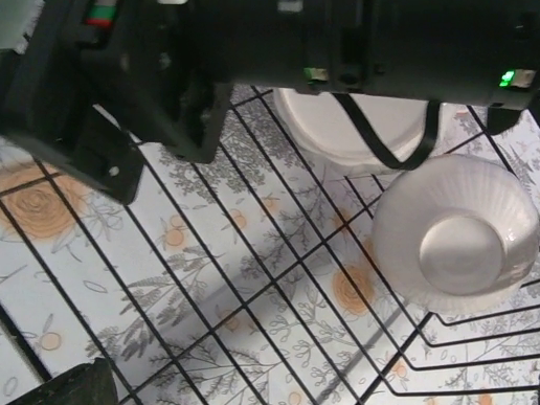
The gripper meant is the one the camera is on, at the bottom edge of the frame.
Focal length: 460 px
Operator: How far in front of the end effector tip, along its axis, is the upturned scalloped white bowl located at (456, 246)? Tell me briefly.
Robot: 17.9cm from the fingertips.
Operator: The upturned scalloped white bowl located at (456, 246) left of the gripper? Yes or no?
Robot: no
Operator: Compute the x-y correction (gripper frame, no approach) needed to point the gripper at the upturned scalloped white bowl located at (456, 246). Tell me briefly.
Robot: Move 8.4cm right and 6.2cm down.
